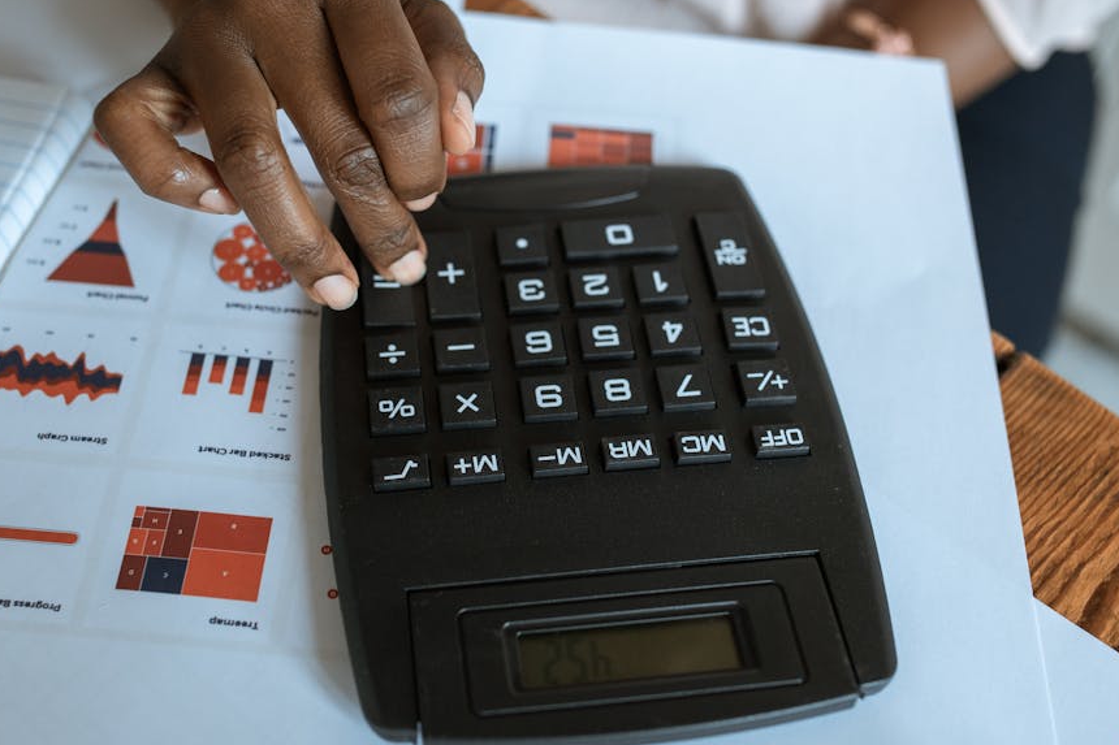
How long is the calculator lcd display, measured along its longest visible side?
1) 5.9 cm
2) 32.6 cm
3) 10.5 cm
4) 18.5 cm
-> 1)
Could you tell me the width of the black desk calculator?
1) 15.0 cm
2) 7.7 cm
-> 1)
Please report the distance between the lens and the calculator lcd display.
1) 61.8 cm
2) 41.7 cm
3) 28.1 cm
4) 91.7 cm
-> 2)
